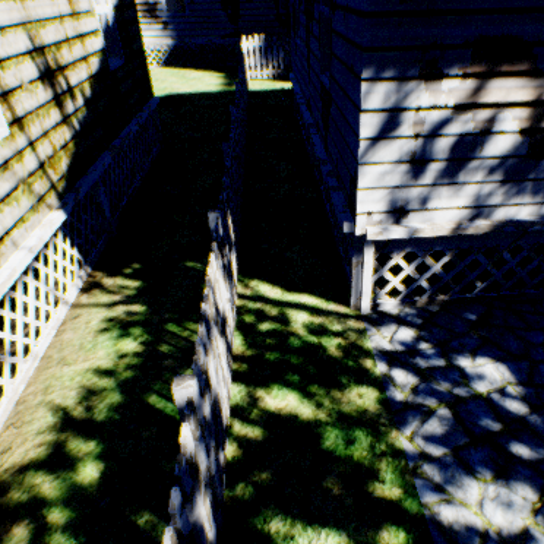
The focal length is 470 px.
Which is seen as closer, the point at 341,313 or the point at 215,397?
the point at 215,397

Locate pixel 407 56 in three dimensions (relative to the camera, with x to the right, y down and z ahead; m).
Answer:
(1.16, -1.76, 4.12)

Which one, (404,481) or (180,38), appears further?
(180,38)

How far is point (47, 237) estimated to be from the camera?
206 inches

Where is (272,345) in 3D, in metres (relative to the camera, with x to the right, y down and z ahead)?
(0.03, 0.82, 4.97)

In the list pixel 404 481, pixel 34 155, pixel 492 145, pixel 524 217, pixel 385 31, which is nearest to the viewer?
pixel 404 481

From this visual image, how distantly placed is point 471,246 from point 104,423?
4.14 m

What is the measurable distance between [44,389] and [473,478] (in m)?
3.99

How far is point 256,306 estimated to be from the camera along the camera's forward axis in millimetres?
5665

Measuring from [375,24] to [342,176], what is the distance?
1775 mm

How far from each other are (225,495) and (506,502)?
82.8 inches

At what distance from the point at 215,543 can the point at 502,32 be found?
449cm

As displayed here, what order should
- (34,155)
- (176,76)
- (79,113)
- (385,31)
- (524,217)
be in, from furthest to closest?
(176,76), (79,113), (34,155), (524,217), (385,31)

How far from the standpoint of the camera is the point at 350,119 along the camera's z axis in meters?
4.88

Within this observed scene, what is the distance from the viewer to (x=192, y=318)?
5542 millimetres

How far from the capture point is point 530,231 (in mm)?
4987

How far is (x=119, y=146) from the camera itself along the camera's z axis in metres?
8.10

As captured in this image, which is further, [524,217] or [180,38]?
[180,38]

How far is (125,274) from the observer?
658 centimetres

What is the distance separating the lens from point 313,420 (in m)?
3.98

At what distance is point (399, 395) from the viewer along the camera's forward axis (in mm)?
4153

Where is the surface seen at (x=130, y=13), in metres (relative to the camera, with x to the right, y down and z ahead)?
(-2.67, -4.90, 10.29)

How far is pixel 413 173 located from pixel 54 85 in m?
4.41
